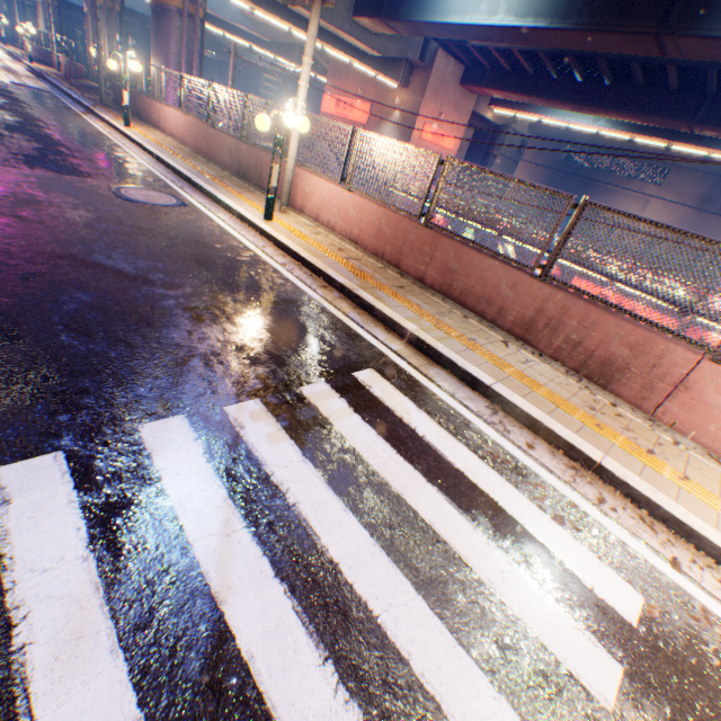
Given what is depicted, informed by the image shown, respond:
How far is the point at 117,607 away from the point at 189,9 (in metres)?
24.1

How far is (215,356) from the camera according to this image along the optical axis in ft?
12.4

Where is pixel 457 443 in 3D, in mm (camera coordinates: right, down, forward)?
(1003, 852, 3711)

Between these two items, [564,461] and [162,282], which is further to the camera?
[162,282]

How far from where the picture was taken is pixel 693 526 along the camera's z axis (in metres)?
3.32

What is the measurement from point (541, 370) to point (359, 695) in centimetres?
477

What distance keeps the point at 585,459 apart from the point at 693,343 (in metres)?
2.29

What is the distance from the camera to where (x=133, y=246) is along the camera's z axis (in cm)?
550

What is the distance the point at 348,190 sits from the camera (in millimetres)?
8438

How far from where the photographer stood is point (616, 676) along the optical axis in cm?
222

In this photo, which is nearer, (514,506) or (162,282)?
(514,506)

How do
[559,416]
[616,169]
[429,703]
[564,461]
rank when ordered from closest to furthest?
[429,703]
[564,461]
[559,416]
[616,169]

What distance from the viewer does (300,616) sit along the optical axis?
201cm

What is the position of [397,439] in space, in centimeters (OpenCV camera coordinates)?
(35, 77, 349)

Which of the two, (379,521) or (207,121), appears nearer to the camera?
(379,521)

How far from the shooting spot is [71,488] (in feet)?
7.36

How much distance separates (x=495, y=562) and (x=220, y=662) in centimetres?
190

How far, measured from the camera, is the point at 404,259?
751 centimetres

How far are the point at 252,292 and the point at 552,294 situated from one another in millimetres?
4591

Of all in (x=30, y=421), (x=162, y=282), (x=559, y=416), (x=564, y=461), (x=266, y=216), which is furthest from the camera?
(x=266, y=216)

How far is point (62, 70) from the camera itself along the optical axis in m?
27.7

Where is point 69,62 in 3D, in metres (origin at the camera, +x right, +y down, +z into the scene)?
(-20.79, -21.27, 25.73)

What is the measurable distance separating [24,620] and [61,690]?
38 cm
